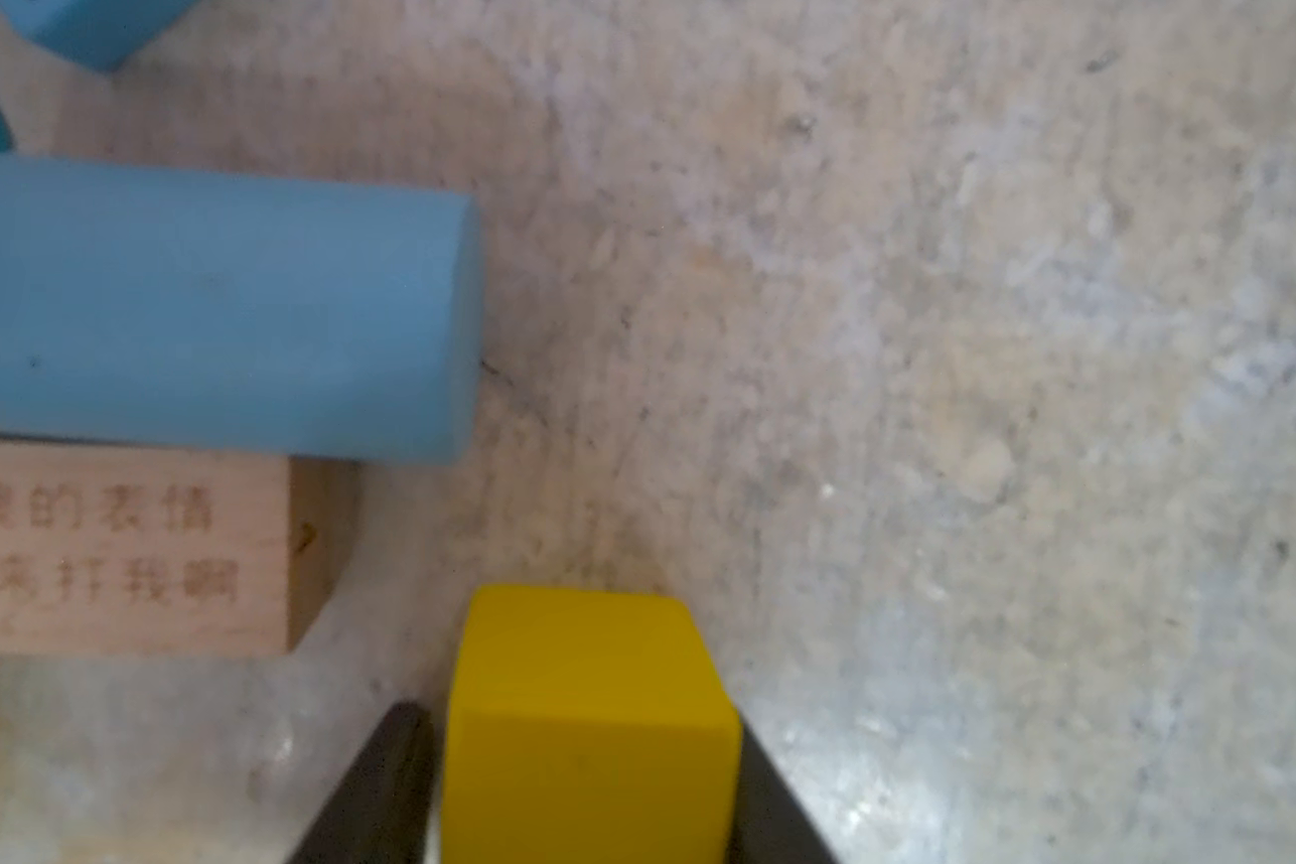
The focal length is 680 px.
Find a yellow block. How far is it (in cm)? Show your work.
Pixel: (595, 723)
Edge pixels: (443, 773), (735, 789)
Span in pixels = √((735 - 443)² + (789 - 773)²) = 292 px
Actual span ≈ 3.1 cm
Distance = focal length · actual span / span in pixels = 680 · 3.1 / 292 = 7.2 cm
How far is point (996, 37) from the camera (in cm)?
9.2
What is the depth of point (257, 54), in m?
0.090
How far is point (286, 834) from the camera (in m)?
0.099
